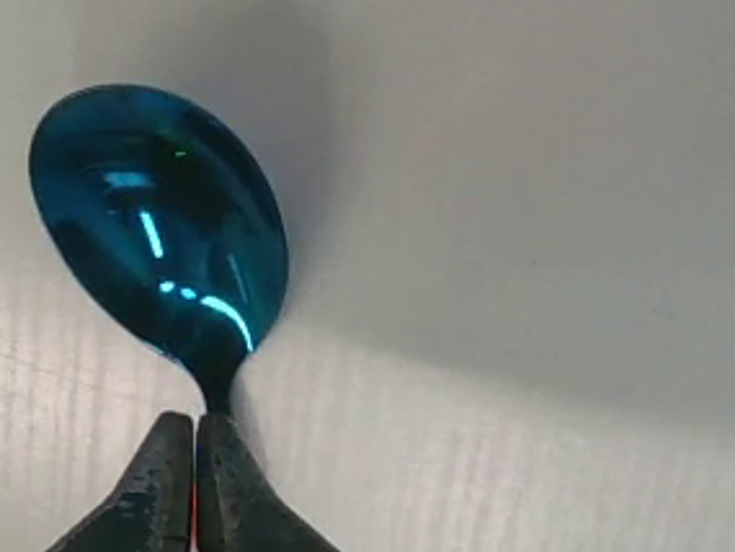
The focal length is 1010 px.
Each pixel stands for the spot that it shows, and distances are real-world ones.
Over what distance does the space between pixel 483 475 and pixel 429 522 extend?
1.3cm

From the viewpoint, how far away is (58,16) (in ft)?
0.543

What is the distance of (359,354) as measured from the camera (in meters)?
0.170

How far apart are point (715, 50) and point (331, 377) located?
0.076 m

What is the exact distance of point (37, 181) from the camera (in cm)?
15.2

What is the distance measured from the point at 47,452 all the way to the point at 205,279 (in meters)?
0.061

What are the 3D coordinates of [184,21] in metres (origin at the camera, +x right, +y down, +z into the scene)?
(-0.030, -0.041, 0.162)

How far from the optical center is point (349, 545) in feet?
0.592

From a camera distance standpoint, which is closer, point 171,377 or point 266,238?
point 266,238

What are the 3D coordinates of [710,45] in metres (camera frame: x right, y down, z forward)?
(0.046, -0.032, 0.148)

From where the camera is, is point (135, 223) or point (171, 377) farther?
point (171, 377)

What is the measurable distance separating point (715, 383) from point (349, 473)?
6.0cm

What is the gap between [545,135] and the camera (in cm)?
15.6

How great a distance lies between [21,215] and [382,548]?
88mm

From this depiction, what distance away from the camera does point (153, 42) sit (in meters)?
0.163

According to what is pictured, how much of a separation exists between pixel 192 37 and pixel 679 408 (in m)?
0.096

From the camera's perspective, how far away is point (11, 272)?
0.180 m

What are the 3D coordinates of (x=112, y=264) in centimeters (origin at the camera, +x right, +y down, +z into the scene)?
(-4.0, -0.2, 15.4)

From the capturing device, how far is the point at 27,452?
0.190m

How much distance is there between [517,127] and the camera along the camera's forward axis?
156 mm
